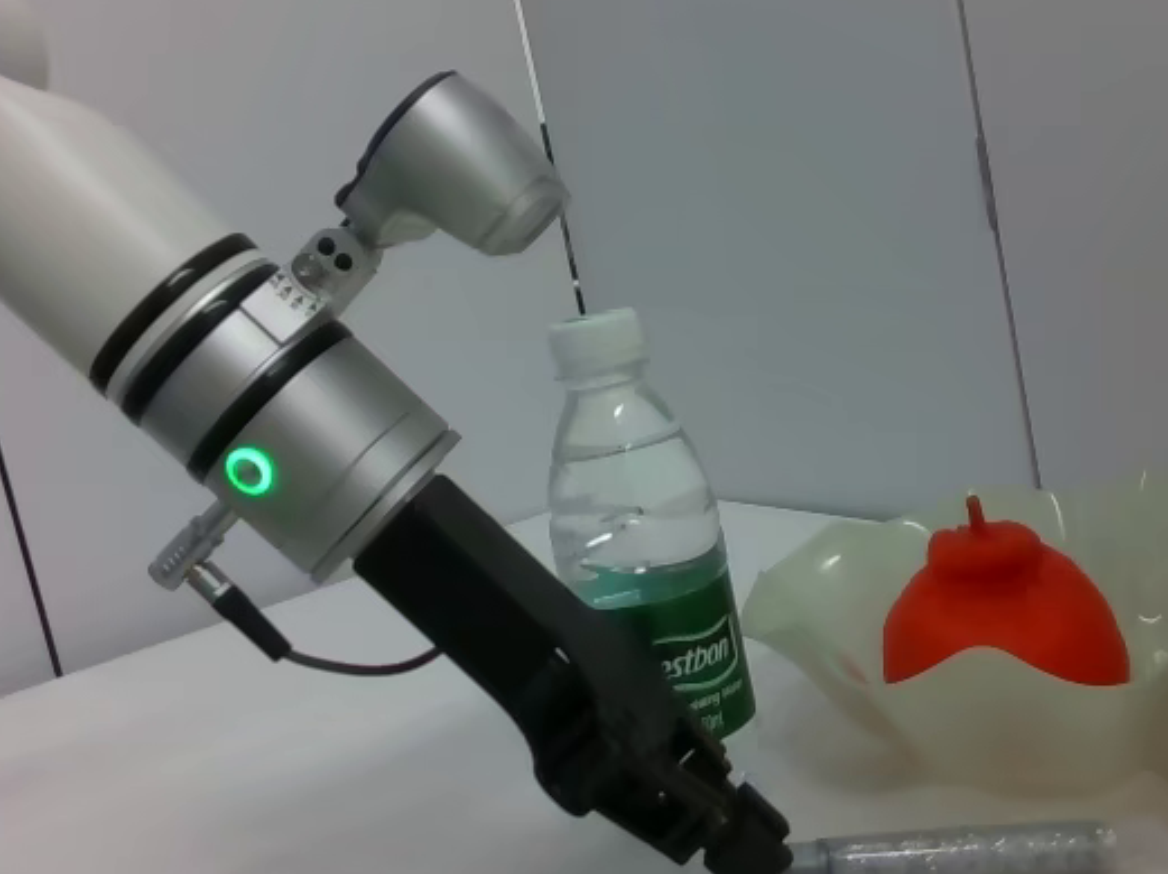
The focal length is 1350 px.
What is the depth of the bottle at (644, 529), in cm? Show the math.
Physical size ≈ 5.8 cm
Opposite edges: (554, 550), (718, 512)
Size in pixels = √((718 - 554)² + (550 - 512)²) = 168 px
Depth = focal length × physical size / size in pixels = 1350 × 5.8 / 168 = 46.6 cm
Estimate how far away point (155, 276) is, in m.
0.342
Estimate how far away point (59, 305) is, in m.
0.344
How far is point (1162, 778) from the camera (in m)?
0.434
